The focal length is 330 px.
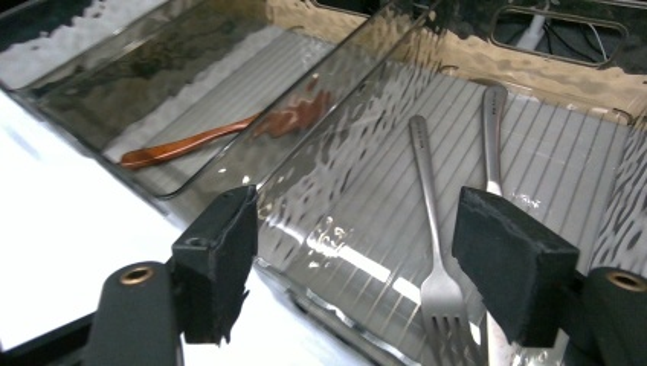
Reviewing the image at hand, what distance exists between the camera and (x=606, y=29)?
8.69 inches

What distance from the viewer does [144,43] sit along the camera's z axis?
0.286 m

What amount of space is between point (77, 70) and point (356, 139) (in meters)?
0.226

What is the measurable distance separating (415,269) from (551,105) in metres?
0.179

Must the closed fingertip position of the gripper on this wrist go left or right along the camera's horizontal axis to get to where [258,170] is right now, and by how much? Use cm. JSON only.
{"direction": "left", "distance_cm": 4.8}

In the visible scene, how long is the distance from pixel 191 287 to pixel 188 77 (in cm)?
31.0

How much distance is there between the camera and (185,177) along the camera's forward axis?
267 mm

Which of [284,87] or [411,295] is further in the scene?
[284,87]

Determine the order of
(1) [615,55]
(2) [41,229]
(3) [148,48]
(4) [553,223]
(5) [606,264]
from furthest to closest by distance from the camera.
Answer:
1. (3) [148,48]
2. (2) [41,229]
3. (1) [615,55]
4. (4) [553,223]
5. (5) [606,264]

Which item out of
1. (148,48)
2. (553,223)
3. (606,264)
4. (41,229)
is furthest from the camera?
(148,48)

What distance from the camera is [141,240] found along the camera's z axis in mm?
238

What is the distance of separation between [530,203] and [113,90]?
333 mm

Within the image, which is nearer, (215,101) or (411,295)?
(411,295)

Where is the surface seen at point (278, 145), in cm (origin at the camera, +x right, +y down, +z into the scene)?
(-2.8, -2.3, 20.6)

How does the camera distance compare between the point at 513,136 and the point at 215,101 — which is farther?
the point at 215,101

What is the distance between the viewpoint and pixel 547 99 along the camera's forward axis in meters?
0.264

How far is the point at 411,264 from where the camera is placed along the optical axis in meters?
0.200

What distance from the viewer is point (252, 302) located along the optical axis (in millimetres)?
199

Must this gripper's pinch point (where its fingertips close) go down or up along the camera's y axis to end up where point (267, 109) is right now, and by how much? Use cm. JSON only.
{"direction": "up", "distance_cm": 4.8}

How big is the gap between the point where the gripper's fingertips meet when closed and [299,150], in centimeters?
6.7

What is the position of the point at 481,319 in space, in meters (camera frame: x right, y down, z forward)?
(0.085, 0.073, 0.176)

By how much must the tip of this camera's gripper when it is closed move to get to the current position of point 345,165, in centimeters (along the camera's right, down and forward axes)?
(0.6, -1.8, 11.0)

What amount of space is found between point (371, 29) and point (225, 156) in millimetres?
143

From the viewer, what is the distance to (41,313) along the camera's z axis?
0.215 metres

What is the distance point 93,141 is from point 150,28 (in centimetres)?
11.0

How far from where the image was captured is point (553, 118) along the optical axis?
25.2 centimetres

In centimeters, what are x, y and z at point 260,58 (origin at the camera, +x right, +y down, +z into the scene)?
(-6.8, -13.4, 35.6)
